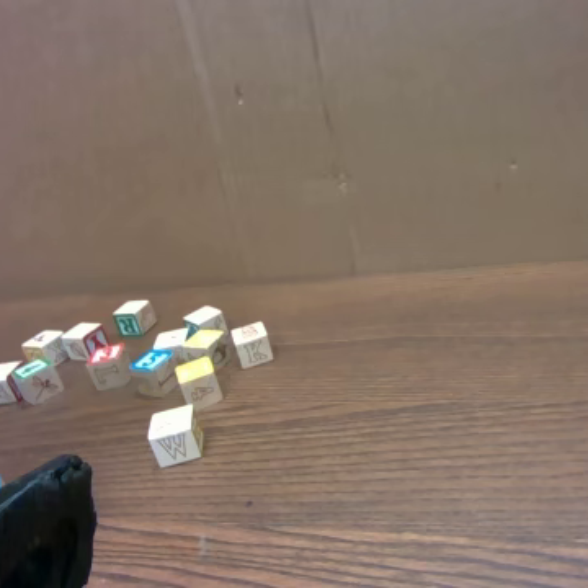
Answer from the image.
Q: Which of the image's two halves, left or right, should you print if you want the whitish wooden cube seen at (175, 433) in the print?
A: Left.
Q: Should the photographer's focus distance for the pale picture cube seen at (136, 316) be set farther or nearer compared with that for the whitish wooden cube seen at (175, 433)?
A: Farther.
